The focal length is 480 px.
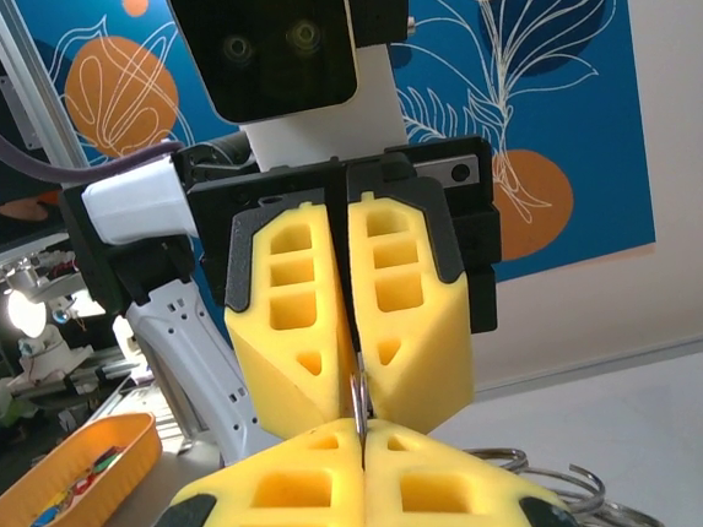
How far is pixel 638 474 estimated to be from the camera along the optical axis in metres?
0.49

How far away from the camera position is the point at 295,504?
0.07 meters

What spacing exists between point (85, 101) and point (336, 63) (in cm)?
68.2

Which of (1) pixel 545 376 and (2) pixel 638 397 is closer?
(2) pixel 638 397

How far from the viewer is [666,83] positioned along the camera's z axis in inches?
24.97

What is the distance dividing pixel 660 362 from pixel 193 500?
0.75 m

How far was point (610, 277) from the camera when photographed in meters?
0.72

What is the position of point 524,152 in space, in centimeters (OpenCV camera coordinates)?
(24.2, -15.5, 66.9)

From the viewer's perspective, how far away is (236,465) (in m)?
0.07

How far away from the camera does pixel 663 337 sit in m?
0.75

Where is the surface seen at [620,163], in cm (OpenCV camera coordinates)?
(37.8, -14.1, 66.9)

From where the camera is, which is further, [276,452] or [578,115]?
[578,115]

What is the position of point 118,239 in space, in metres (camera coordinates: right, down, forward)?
(-0.199, -0.020, 0.413)

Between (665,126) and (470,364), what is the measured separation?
70.9 cm

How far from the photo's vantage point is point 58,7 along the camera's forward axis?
2.115 ft

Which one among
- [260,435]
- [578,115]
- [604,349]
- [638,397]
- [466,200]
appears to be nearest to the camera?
[466,200]

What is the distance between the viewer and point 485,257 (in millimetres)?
161

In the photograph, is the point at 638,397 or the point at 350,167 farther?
the point at 638,397

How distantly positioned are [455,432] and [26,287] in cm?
79.4

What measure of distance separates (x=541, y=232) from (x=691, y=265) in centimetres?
23.9

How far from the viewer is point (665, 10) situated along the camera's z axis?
1.993 ft

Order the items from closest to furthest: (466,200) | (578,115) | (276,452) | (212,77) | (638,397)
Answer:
(276,452)
(212,77)
(466,200)
(638,397)
(578,115)

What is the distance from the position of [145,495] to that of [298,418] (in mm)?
731
